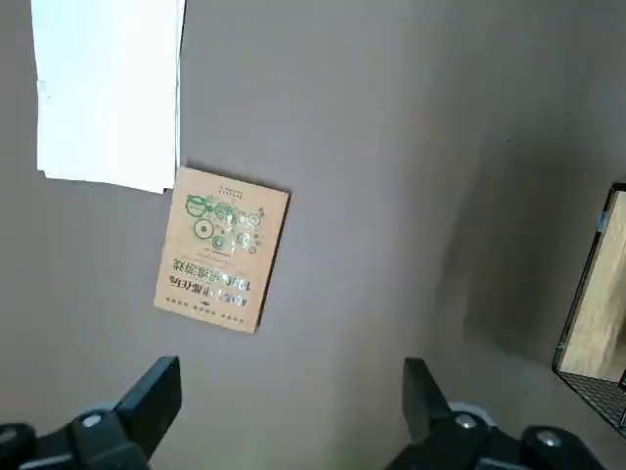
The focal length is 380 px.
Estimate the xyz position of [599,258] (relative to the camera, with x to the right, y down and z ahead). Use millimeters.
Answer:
(413, 25, 545)

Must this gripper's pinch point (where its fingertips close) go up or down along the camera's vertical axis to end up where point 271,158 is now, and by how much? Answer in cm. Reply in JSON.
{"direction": "up", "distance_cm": 17.4}

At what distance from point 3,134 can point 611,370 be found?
39.82 inches

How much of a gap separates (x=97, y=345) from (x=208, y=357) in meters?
0.199

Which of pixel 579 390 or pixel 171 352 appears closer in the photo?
pixel 579 390

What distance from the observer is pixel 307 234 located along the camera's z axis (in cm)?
58.5

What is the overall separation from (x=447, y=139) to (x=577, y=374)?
1.359ft

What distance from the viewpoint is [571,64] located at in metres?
0.511

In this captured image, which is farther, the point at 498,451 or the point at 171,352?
the point at 171,352

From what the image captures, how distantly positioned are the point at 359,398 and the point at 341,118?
1.469 feet

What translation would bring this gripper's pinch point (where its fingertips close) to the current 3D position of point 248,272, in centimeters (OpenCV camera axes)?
(-9.4, -0.1, 43.5)

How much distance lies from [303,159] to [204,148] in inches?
5.94

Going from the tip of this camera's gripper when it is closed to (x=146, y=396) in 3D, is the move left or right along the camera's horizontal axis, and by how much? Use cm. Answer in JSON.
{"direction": "left", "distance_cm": 4.2}

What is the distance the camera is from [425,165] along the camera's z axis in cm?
55.3

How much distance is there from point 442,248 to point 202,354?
0.427 metres

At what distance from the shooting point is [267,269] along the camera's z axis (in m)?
0.589

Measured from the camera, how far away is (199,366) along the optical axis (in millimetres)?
643

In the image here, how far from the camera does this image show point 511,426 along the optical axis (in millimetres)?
620

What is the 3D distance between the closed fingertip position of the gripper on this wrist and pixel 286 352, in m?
0.489

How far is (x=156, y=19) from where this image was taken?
0.542 m

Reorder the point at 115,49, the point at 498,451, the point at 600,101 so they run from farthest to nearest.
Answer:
the point at 115,49
the point at 600,101
the point at 498,451

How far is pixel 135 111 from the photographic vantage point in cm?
57.0

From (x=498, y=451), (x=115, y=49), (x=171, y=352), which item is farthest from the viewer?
(x=171, y=352)

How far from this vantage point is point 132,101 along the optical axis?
1.862 ft

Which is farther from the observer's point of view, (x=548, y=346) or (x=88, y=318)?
(x=88, y=318)

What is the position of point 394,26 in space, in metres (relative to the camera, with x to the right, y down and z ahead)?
(0.110, -0.295, 0.520)

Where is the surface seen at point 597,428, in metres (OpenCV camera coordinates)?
(0.457, 0.304, 0.609)
